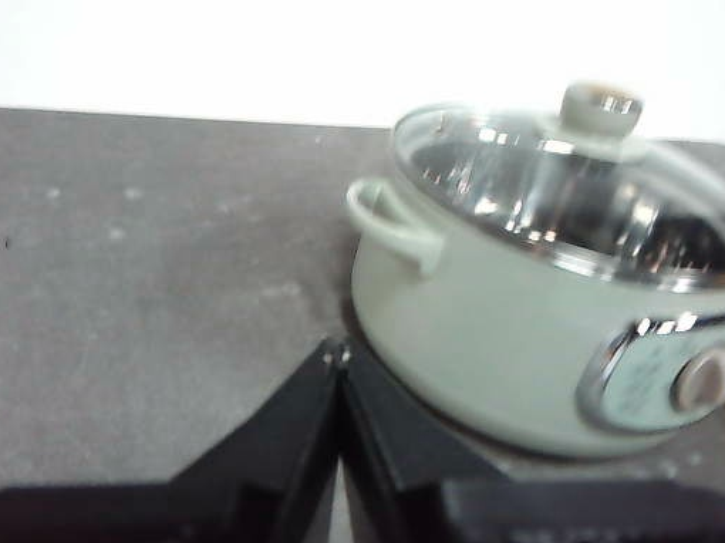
### Could you tell me how far apart the pot @ (559,276) and the knob @ (704,384) really are (mm)? Use a full sentence.
The vector from the pot @ (559,276) to the knob @ (704,384) has a length of 100 millimeters.

### In the real world, how wide is the pot @ (559,276) (mm)? Use a full sentence.
The true width of the pot @ (559,276) is 251 millimeters.

### depth of the knob @ (704,384)
Give it in mm. Use a full sentence.
Measured from the camera, the knob @ (704,384) is 338 millimeters away.

